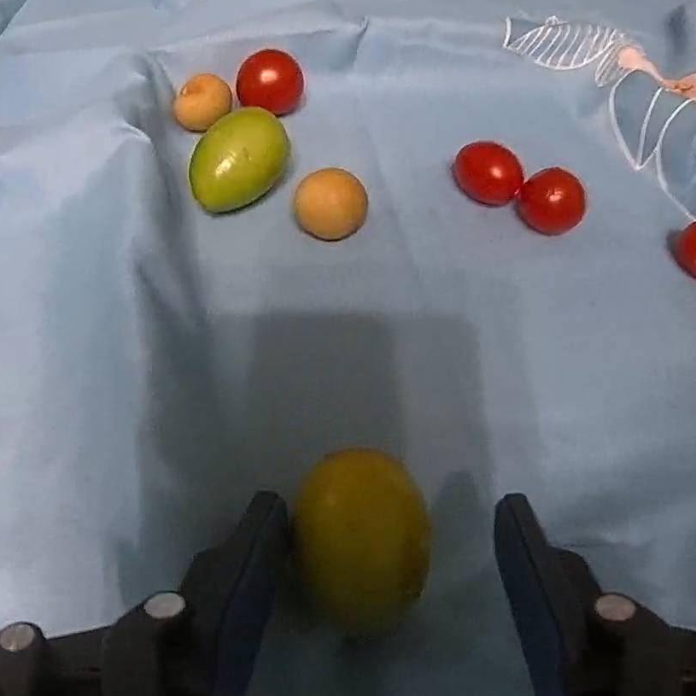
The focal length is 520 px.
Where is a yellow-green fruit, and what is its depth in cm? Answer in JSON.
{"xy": [362, 527], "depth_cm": 11.0}
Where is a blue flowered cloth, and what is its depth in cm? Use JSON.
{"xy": [6, 377], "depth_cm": 13.5}
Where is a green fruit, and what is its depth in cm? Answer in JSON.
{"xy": [238, 157], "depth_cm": 16.7}
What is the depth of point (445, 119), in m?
0.234
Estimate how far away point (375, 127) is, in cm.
22.2
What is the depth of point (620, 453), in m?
0.163
